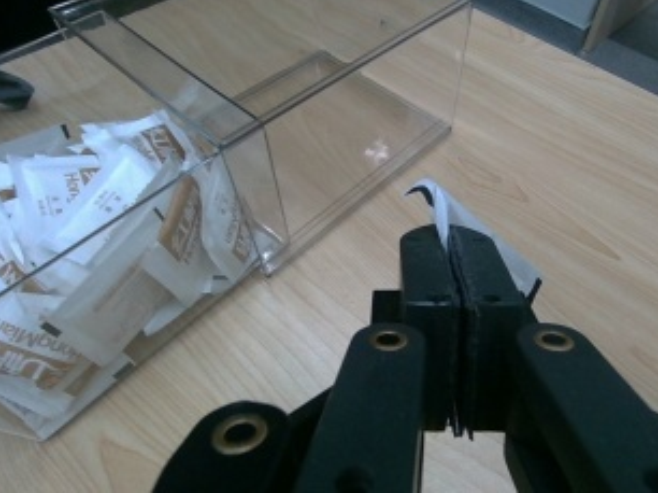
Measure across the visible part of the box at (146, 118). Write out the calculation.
Physical size ≈ 18.1 cm
Edge pixels: (63, 4), (258, 272)
Size in the image = sqrt((258 - 63)^2 + (272 - 4)^2) = 331 px
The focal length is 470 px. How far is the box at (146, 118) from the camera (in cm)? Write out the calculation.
Distance from the camera = focal length * physical size / size in the image = 470 * 18.1 / 331 = 25.7 cm
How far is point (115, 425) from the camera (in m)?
0.233
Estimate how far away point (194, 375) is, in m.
0.249
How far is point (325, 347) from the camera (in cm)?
26.1
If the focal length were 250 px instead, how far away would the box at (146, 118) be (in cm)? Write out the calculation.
Distance from the camera = focal length * physical size / size in the image = 250 * 18.1 / 331 = 13.7 cm
